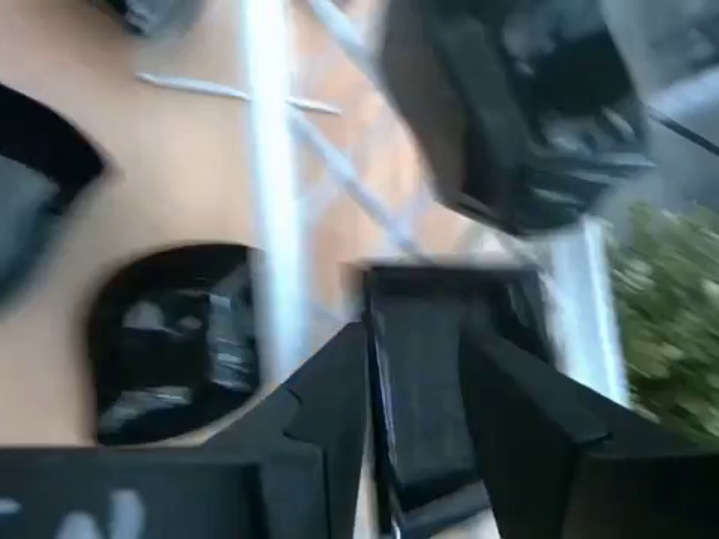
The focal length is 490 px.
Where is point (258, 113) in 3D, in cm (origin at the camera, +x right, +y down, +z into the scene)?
(-2.5, -3.9, 12.1)

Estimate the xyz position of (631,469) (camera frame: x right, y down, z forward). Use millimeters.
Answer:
(27, 20, 47)

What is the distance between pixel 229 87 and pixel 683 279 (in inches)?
10.01

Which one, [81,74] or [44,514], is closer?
[44,514]

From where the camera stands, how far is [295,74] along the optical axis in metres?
0.310

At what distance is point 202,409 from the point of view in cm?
22.2

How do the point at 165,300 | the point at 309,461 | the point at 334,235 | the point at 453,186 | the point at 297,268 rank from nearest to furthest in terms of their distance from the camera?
the point at 309,461, the point at 297,268, the point at 453,186, the point at 165,300, the point at 334,235

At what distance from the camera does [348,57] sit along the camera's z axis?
338 millimetres

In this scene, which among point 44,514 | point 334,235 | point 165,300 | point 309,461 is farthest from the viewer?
point 334,235

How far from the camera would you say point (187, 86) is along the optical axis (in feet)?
0.872

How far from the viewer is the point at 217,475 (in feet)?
0.112

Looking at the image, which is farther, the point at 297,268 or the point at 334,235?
the point at 334,235

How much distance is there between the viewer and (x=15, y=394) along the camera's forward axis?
202 millimetres

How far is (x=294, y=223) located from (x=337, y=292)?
0.185 meters

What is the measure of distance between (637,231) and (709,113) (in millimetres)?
3552

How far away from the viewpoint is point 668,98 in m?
2.832

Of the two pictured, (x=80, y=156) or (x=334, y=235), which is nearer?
(x=80, y=156)

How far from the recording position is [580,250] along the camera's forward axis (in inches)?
7.44

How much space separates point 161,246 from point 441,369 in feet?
0.576

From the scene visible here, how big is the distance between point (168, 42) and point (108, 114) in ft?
0.184

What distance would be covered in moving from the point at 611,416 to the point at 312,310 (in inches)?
2.86

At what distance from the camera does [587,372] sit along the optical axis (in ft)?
0.602

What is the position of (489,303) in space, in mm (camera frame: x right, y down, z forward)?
(37, 10, 139)
